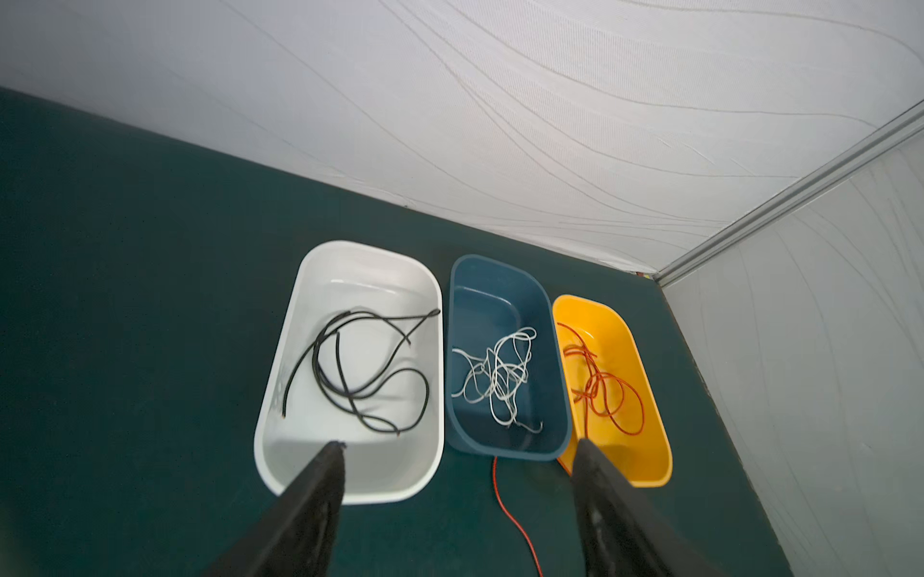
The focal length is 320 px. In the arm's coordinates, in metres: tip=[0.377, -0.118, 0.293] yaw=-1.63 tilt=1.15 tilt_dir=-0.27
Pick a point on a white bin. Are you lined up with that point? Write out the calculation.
White bin: at (369, 269)
Going straight down, the gripper lands at: (322, 515)
Offset right in the picture ≈ -0.001 m
Offset up in the picture ≈ 0.242 m
Picture right, in the arm's axes = (cos(yaw), sin(yaw)) = (cos(-1.63), sin(-1.63)) = (-0.059, -0.998)
Picture up, in the arm's axes = (-sin(yaw), cos(yaw)) = (0.998, -0.059)
Move = offset right · picture right + offset up · picture up = -0.001 · (-0.059, -0.998) + 0.242 · (0.998, -0.059) = (0.242, -0.013) m
New position = tip + move = (0.377, -0.118) + (0.242, -0.013) = (0.619, -0.131) m
Distance to move = √(0.242² + (-0.013)²) = 0.242 m
Lined up (within 0.02 m)? 0.242 ≥ 0.02, so no
